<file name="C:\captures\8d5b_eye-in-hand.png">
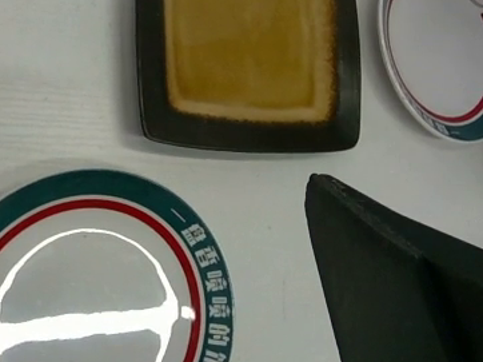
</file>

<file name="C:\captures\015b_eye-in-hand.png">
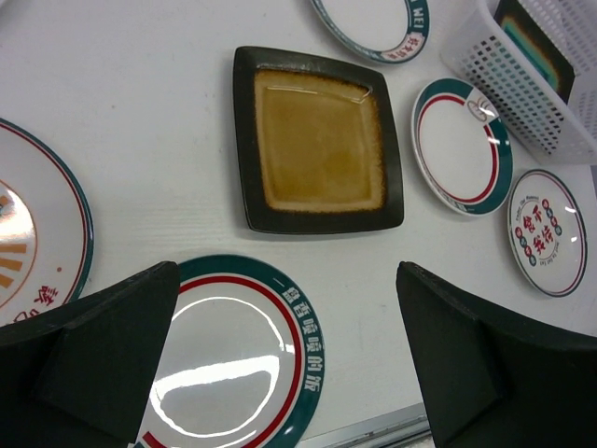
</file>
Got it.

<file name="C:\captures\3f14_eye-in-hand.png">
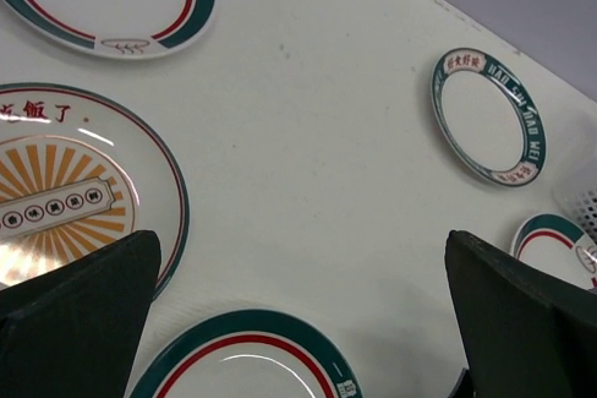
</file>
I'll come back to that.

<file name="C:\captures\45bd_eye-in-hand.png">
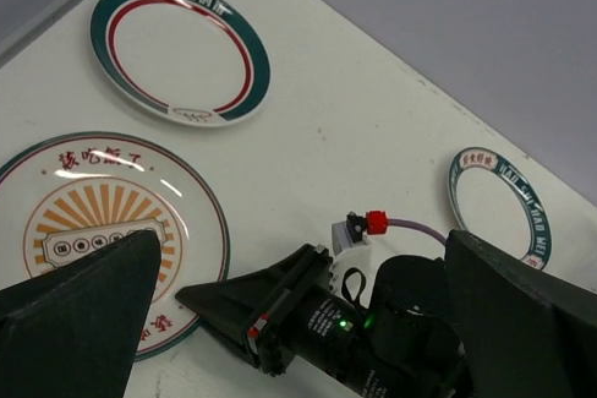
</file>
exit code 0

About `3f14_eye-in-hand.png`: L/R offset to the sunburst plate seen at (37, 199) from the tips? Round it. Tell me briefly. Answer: Around 8 inches left.
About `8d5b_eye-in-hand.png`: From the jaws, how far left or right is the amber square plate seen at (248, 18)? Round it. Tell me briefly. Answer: 3 inches right.
